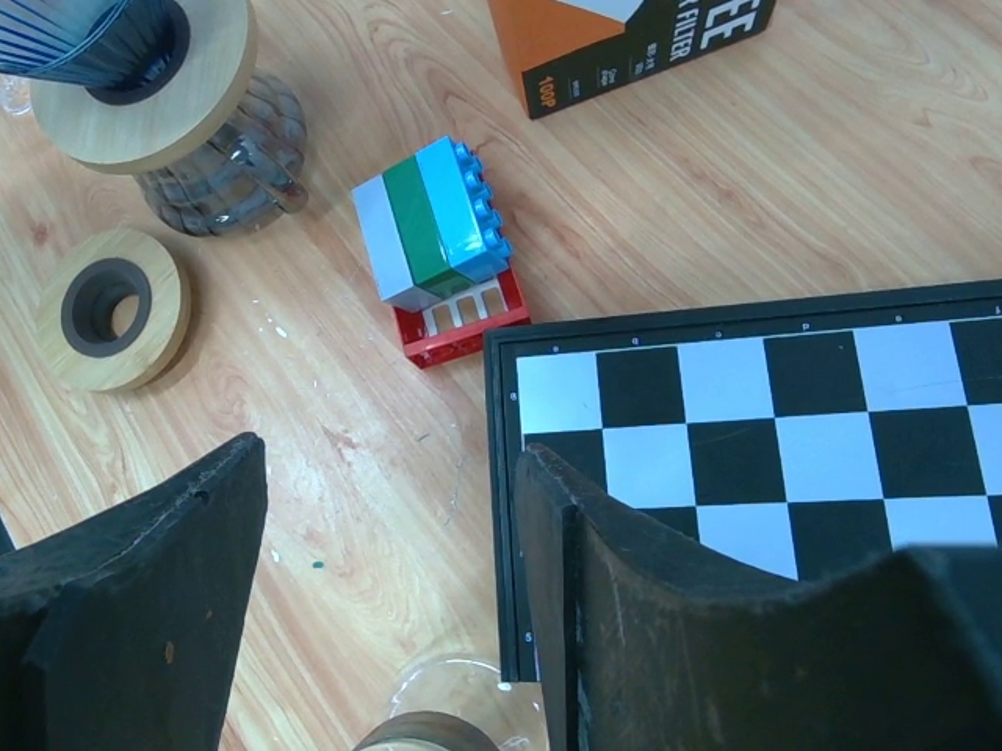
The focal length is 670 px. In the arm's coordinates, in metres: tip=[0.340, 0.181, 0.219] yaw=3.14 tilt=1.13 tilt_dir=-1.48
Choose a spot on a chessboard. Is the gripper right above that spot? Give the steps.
Chessboard: at (825, 431)
Going straight down, the gripper lands at: (490, 501)
Gap right in the picture ≈ 0.145 m
Gap up in the picture ≈ 0.024 m
Picture right, in the arm's axes = (cos(yaw), sin(yaw)) = (cos(3.14), sin(3.14)) = (-1.000, 0.002)
Picture up, in the arm's axes = (-sin(yaw), cos(yaw)) = (-0.002, -1.000)
Move = gap right × picture right + gap up × picture up = 0.145 × (-1.000, 0.002) + 0.024 × (-0.002, -1.000) = (-0.145, -0.024) m
Goal = tip + move = (0.340, 0.181) + (-0.145, -0.024) = (0.195, 0.157) m
Distance to move = √((-0.145)² + (-0.024)²) = 0.147 m
Lined up (within 0.02 m)? 0.147 ≥ 0.02, so no
